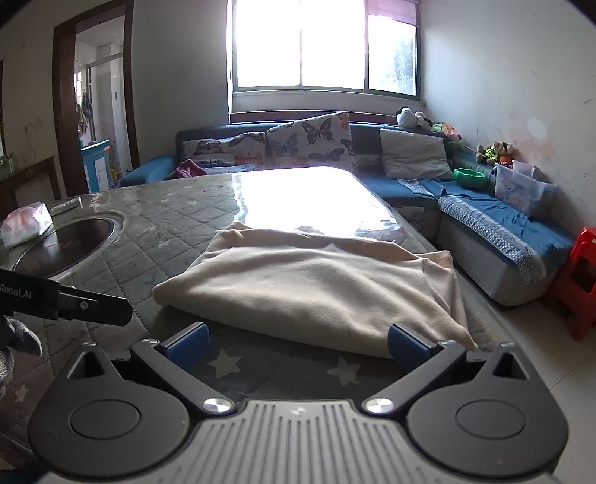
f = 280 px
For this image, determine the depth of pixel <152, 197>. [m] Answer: 0.534 m
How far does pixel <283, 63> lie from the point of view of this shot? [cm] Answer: 233.7 cm
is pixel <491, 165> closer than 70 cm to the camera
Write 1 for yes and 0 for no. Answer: 0
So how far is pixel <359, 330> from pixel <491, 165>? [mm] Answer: 2166 mm
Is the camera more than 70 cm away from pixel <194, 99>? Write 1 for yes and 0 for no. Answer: 1
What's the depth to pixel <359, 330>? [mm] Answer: 204 mm
